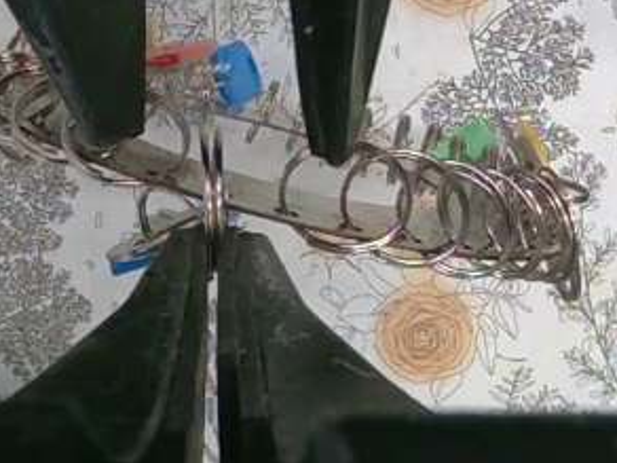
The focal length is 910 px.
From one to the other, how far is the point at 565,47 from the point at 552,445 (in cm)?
34.3

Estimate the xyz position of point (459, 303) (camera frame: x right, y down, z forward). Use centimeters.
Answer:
(6.0, 2.8, 37.4)

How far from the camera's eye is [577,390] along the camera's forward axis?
0.380m

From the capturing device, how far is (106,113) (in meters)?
0.136

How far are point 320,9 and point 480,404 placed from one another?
296mm

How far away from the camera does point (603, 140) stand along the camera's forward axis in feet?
1.186

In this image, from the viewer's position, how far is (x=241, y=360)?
90 mm

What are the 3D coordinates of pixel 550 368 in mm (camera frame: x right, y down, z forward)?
(96, 54, 378)

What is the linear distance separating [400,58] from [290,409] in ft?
0.963

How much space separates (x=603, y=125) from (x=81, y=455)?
347mm

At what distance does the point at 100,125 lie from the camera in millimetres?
135

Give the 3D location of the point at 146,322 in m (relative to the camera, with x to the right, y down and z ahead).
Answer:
(-0.018, 0.010, 0.099)

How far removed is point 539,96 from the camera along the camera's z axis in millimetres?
359

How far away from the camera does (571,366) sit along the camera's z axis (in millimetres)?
378

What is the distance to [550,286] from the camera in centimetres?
37.1

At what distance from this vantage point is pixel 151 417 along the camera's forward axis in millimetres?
73
